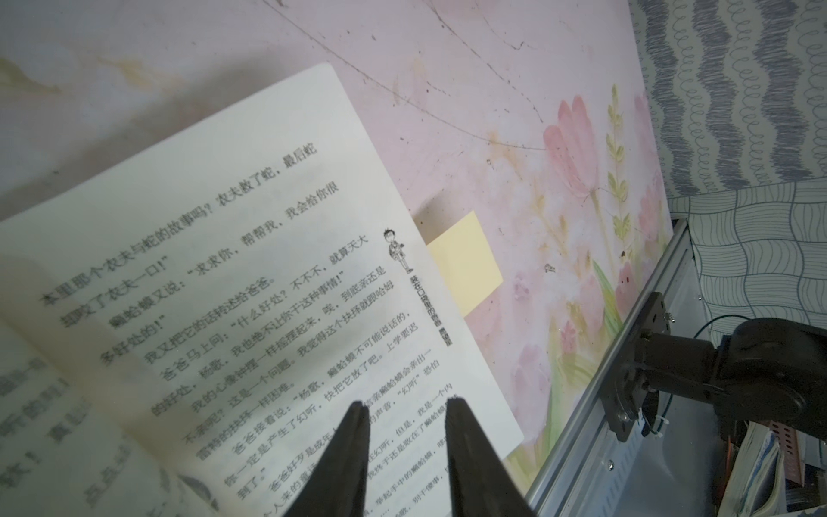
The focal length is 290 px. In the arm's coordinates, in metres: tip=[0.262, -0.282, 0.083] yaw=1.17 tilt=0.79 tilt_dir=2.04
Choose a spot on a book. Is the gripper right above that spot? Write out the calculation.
Book: pixel (225, 295)
Spot straight below the gripper: (351, 377)
Offset right in the picture ≈ -0.053 m
Offset up in the picture ≈ 0.037 m
Picture right, in the arm's axes = (cos(yaw), sin(yaw)) = (cos(1.17), sin(1.17)) = (0.390, 0.921)
Picture up, in the arm's axes = (-sin(yaw), cos(yaw)) = (-0.921, 0.390)
Move = offset right · picture right + offset up · picture up = -0.053 · (0.390, 0.921) + 0.037 · (-0.921, 0.390) = (-0.055, -0.034) m
New position = tip + move = (0.262, -0.282) + (-0.055, -0.034) = (0.207, -0.316) m
Distance to move = √((-0.055)² + (-0.034)²) = 0.065 m
Lined up (within 0.02 m)? 0.065 ≥ 0.02, so no
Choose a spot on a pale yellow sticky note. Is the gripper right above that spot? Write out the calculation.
Pale yellow sticky note: pixel (461, 250)
Spot straight below the gripper: (351, 377)
Offset right in the picture ≈ 0.065 m
Offset up in the picture ≈ 0.060 m
Picture right, in the arm's axes = (cos(yaw), sin(yaw)) = (cos(1.17), sin(1.17)) = (0.390, 0.921)
Picture up, in the arm's axes = (-sin(yaw), cos(yaw)) = (-0.921, 0.390)
Move = offset right · picture right + offset up · picture up = 0.065 · (0.390, 0.921) + 0.060 · (-0.921, 0.390) = (-0.030, 0.083) m
New position = tip + move = (0.262, -0.282) + (-0.030, 0.083) = (0.232, -0.199) m
Distance to move = √((-0.030)² + 0.083²) = 0.088 m
Lined up (within 0.02 m)? 0.088 ≥ 0.02, so no
